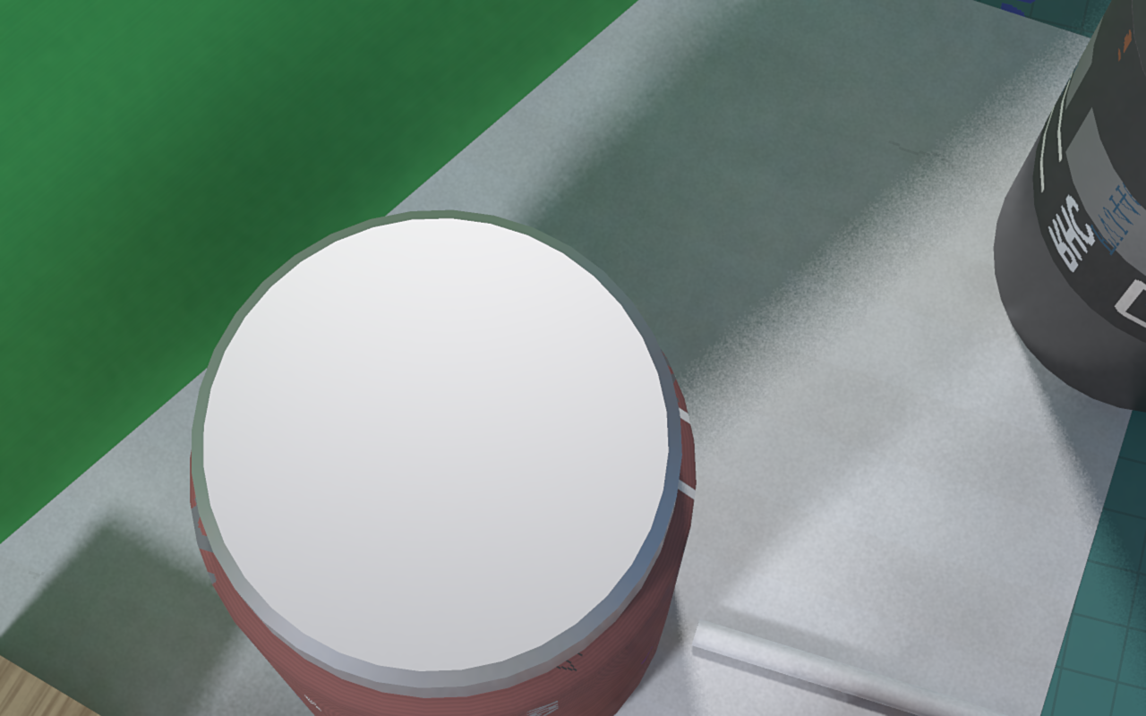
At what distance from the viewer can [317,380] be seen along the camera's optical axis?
333 mm

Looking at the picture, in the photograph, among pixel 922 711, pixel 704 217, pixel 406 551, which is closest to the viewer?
pixel 406 551

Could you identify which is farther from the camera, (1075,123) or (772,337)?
(772,337)

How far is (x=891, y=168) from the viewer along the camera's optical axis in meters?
0.459

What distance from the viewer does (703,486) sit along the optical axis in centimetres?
44.2

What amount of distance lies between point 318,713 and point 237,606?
0.055m

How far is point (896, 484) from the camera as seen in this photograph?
17.41 inches

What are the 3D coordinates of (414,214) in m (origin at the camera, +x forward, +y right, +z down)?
(0.341, -0.023, -0.021)

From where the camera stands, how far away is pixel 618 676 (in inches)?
14.60

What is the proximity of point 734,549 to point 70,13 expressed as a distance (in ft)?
0.607

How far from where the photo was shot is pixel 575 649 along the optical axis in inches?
13.01

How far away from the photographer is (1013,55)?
0.465m

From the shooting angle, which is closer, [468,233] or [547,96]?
[468,233]

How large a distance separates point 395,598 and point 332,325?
4.0 centimetres

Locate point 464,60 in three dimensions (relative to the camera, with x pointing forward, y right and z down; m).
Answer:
(0.420, -0.019, -0.053)

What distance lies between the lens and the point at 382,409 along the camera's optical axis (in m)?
0.332

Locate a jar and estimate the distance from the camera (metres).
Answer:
[444, 473], 0.329 metres

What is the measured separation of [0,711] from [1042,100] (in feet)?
0.741
